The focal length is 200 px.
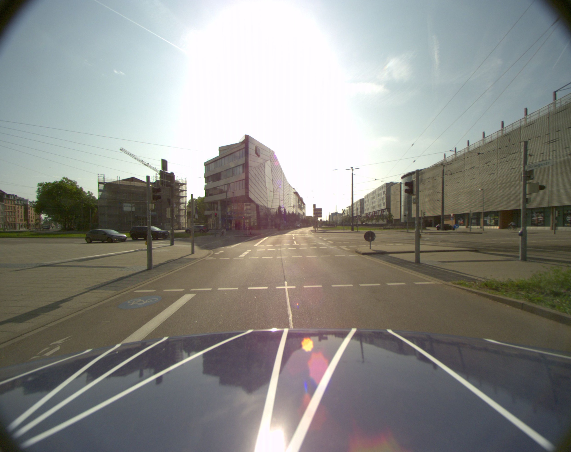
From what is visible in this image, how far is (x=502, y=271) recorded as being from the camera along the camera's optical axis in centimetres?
666

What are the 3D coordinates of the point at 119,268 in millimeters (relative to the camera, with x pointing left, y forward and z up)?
(6778, 8127, -1618)

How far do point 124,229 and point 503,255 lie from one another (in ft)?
233

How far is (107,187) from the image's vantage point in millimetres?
52454

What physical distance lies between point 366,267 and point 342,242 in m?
9.58

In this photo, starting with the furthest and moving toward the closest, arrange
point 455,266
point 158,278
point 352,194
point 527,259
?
point 352,194 → point 527,259 → point 455,266 → point 158,278

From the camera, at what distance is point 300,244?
54.7 feet

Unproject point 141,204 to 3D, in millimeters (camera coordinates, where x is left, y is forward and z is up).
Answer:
(41720, 57447, 6758)

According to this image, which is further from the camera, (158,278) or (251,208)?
(251,208)

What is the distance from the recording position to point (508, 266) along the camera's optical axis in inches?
285

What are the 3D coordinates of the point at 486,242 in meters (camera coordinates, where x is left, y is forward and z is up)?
(-17.41, 17.45, -1.20)

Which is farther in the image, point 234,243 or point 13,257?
point 234,243

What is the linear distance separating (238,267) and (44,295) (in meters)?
5.29

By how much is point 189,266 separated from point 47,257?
8721mm

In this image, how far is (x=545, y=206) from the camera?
3814 cm

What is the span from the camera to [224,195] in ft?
172

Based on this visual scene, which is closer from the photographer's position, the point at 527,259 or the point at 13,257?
the point at 527,259

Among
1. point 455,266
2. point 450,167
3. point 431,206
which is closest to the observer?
point 455,266

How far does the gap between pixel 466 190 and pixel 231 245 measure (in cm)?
7170

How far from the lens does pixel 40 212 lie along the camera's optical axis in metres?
62.5

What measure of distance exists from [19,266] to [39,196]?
8740 cm

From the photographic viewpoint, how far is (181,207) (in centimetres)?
6202

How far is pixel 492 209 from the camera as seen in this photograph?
49.7 metres
